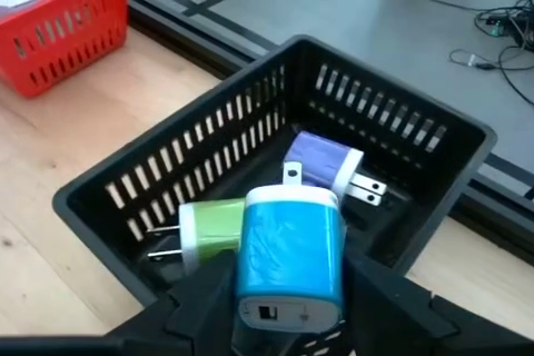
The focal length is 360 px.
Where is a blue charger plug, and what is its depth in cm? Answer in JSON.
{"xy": [289, 285], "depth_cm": 8.4}
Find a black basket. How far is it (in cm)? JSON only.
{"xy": [210, 151], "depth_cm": 17.5}
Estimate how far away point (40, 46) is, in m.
0.216
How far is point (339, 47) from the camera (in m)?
1.639
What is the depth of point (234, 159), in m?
0.191
